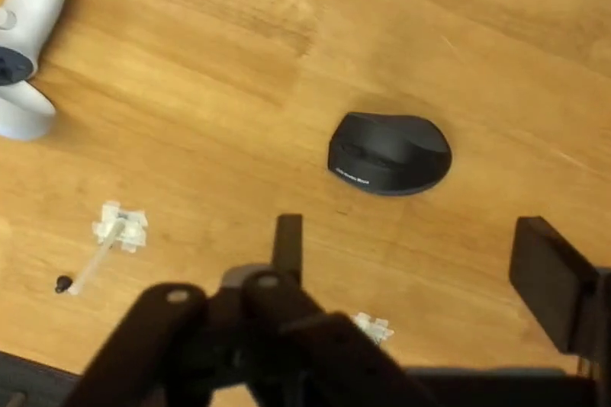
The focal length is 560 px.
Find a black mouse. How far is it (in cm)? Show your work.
Pixel: (390, 154)
Endpoints: (328, 151), (451, 158)
Apparent size = √((451 - 328)² + (158 - 151)²) = 123 px
Real size ≈ 10.3 cm
Depth = focal length × real size / apparent size = 560 × 10.3 / 123 = 46.9 cm
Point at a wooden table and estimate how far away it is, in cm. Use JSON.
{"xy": [210, 132], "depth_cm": 48.0}
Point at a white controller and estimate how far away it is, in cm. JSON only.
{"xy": [4, 54], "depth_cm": 42.0}
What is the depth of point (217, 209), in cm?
50.4
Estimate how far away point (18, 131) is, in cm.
41.1
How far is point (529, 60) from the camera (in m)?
0.457
